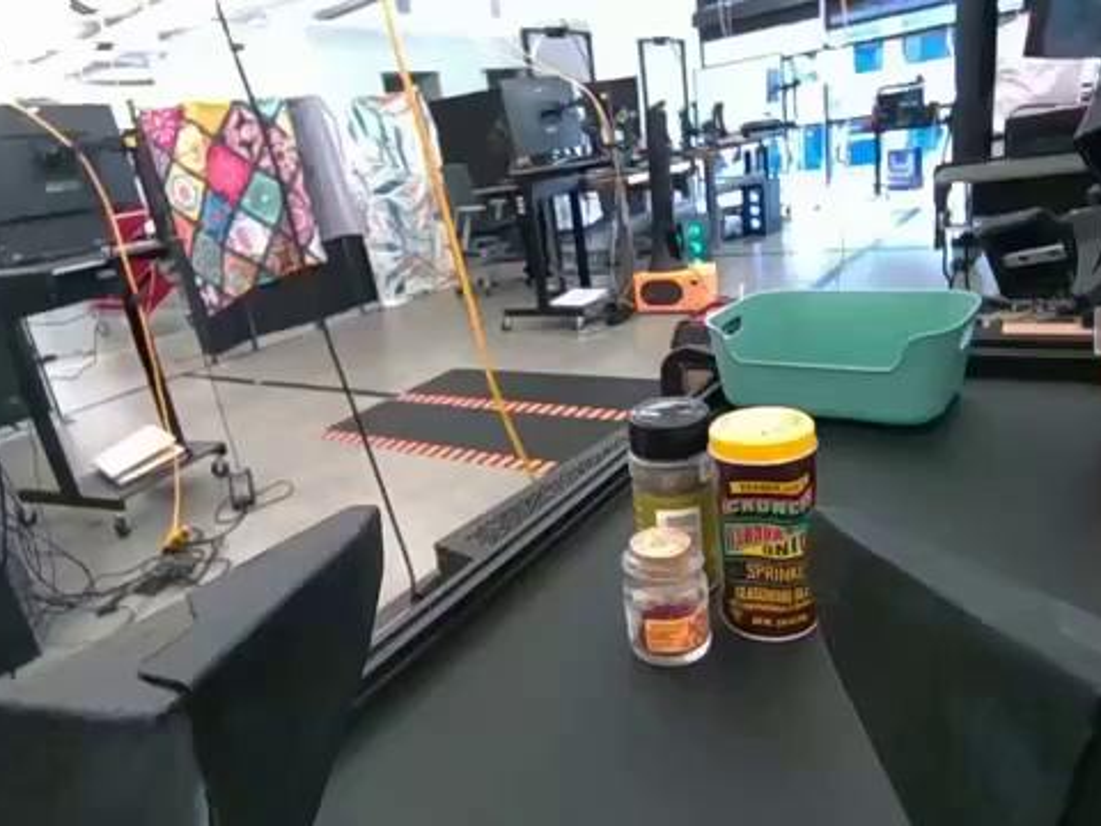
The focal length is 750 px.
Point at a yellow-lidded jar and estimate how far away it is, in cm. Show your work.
Position in the image: (764, 437)
Edges: (762, 409), (762, 639)
Apparent size = 639 − 409 = 230 px
Physical size ≈ 11.4 cm
Depth = focal length × physical size / apparent size = 750 × 11.4 / 230 = 37.2 cm
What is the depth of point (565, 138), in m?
4.233
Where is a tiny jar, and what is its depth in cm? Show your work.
Position in the image: (668, 595)
Edges: (663, 528), (670, 663)
Apparent size = √((670 − 663)² + (663 − 528)²) = 135 px
Physical size ≈ 6.6 cm
Depth = focal length × physical size / apparent size = 750 × 6.6 / 135 = 36.7 cm
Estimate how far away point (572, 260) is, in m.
4.996
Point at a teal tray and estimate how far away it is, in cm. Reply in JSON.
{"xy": [847, 343], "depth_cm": 70.5}
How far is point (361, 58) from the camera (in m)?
5.422
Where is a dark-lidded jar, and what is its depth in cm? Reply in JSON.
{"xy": [673, 471], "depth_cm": 39.0}
